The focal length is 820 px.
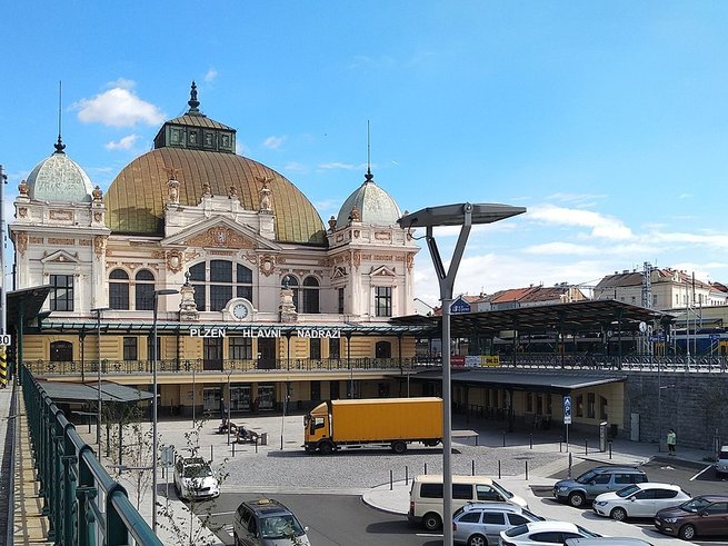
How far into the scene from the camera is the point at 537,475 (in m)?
40.8

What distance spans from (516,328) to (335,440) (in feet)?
71.8

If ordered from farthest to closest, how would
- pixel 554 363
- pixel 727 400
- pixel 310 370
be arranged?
pixel 310 370, pixel 554 363, pixel 727 400

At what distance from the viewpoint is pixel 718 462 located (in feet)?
126

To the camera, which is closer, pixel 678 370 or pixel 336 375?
pixel 678 370

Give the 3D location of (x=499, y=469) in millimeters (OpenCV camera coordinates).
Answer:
(6595, 9568, 40023)

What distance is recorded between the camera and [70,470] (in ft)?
24.8

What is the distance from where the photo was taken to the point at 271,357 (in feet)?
251

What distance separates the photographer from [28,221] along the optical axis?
70.5 m

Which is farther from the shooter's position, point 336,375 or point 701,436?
point 336,375

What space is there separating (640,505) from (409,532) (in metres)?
8.92

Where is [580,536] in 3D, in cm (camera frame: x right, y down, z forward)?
(622, 755, 2359)

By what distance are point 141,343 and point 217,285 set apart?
10229 mm

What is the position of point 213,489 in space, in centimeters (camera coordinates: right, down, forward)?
(-627, 906, 3448)

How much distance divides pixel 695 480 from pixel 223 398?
44105 millimetres

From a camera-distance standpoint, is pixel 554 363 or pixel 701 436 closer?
pixel 701 436

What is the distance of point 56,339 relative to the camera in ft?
225

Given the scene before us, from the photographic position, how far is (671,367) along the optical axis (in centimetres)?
4976

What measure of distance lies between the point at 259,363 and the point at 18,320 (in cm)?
2780

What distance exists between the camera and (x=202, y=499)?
33.7m

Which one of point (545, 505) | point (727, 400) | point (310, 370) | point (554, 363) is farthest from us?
point (310, 370)

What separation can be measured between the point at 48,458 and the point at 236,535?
1706cm

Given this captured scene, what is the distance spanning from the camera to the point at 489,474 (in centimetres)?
4127
